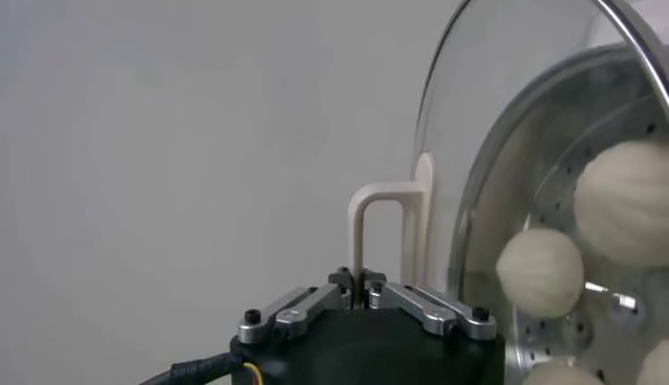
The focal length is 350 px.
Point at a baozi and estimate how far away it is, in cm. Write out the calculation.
Location: (540, 272)
Endpoints: (522, 310), (561, 234)
Span in pixels = √((561 − 522)² + (310 − 234)²) = 85 px
Physical span ≈ 7.4 cm
Depth = focal length × physical span / span in pixels = 350 × 7.4 / 85 = 30.5 cm
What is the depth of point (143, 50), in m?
0.562
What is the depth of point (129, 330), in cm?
61.1
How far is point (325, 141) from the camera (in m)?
0.545
